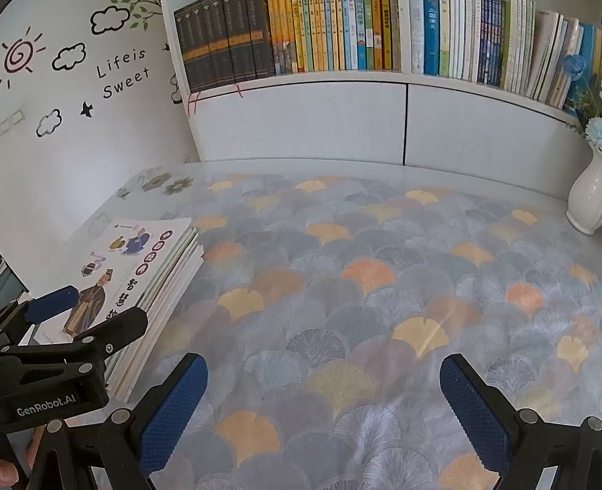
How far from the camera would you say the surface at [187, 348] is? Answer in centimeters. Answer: 25.6
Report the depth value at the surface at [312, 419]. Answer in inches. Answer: 7.5
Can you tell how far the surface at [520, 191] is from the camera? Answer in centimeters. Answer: 40.4
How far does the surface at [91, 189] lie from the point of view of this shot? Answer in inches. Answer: 50.1
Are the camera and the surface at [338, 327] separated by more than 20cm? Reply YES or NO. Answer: YES
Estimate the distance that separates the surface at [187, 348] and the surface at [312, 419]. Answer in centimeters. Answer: 14.7
